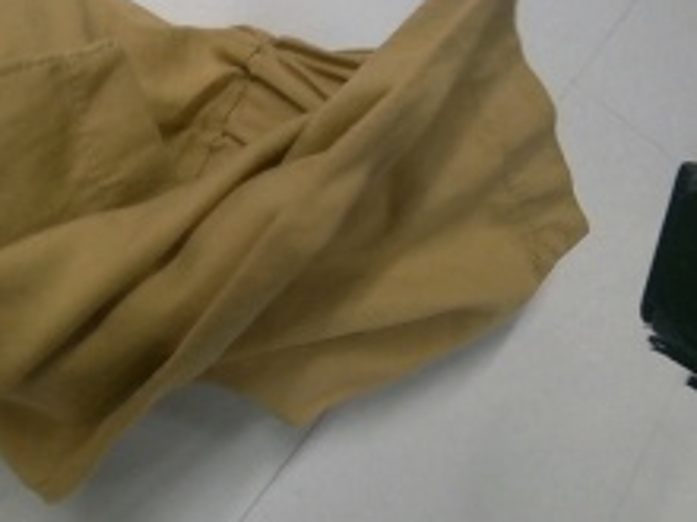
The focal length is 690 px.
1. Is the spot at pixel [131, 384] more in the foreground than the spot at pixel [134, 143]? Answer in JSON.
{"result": true}
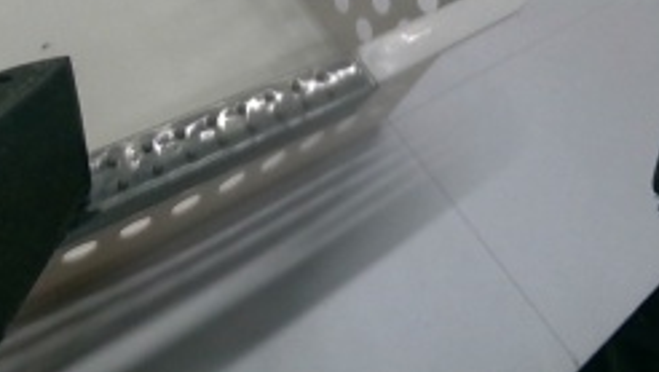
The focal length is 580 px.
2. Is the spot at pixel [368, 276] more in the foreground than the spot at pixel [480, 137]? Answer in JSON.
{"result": true}
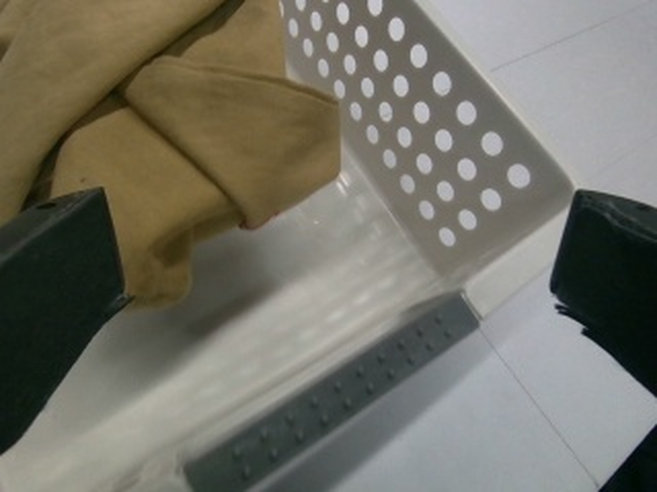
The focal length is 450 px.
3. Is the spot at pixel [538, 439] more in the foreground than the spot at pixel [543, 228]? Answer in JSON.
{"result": false}
